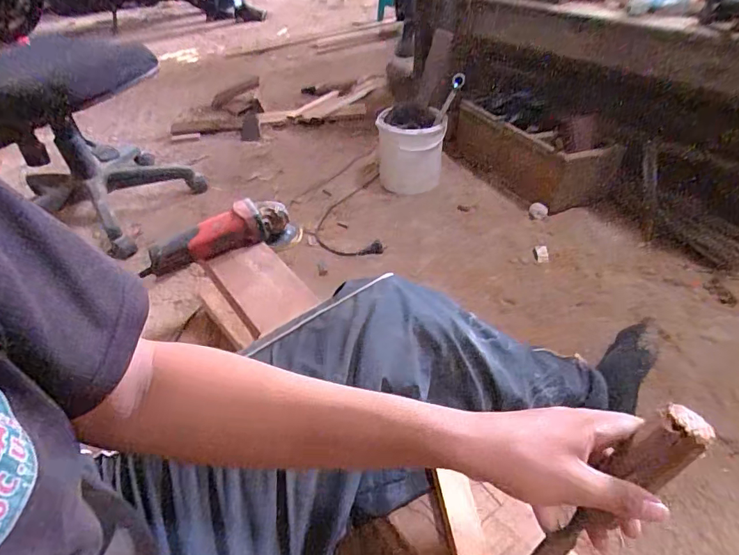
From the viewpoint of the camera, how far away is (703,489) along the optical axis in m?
0.700

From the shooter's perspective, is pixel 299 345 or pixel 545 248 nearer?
pixel 299 345

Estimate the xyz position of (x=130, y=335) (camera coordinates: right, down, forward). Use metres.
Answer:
(-0.156, 0.038, 0.304)

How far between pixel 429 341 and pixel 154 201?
1.193m

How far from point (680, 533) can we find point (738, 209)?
694 mm

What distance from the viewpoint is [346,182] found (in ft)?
4.414

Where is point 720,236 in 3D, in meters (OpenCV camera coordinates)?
(0.758, -0.089, 1.008)

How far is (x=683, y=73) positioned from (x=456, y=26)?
2.861 feet

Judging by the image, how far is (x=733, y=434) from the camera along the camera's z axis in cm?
75.7

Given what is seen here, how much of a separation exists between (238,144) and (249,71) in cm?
87.9

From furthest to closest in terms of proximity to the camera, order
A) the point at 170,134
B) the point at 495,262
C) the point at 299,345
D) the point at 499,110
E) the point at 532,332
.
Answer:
the point at 170,134 > the point at 499,110 > the point at 495,262 > the point at 532,332 > the point at 299,345

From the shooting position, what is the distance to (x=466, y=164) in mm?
1340

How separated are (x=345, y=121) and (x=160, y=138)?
82.0cm

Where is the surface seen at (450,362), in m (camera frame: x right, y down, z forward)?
(0.092, 0.097, 0.530)

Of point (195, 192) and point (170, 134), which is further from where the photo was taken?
point (170, 134)

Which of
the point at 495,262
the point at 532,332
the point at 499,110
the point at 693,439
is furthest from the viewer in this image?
the point at 499,110

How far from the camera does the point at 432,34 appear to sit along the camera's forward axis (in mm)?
1834

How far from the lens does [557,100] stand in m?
1.142

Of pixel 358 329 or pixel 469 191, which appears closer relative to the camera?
pixel 358 329

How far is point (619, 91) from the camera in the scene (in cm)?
105.6

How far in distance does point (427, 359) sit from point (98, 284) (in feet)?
1.099

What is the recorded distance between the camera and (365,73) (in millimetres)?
2116

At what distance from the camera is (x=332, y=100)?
73.70 inches
